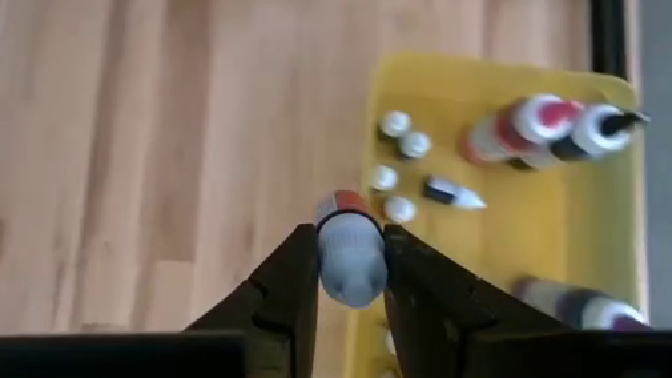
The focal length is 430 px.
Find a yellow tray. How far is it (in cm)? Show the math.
Position in the image: (554, 232)
Edges: (365, 159), (637, 192)
Span in the image = sqrt((637 - 365)^2 + (192 - 159)^2) = 274 px
Actual span ≈ 20.8 cm
Distance = focal length * actual span / span in the image = 430 * 20.8 / 274 = 32.6 cm
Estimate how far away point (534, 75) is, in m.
0.352
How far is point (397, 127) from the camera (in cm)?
30.7
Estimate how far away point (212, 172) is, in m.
0.345
